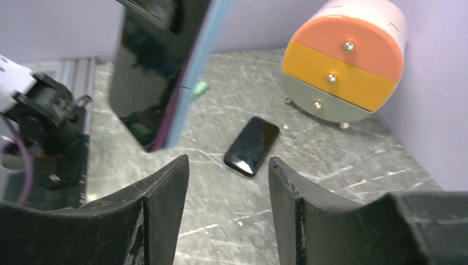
In which direction and by how much should the end effector translate sideways to align with the pale blue case located at column 213, row 23, in centimeters? Use signs: + is right.
Answer: -0.7
What is the fingertip distance to the phone located at column 252, row 144, in centimeters?
Answer: 37.8
how far is the pale blue case located at column 213, row 23 in front of gripper along the direction its pointing
(in centimeters)
Answer: 4.3
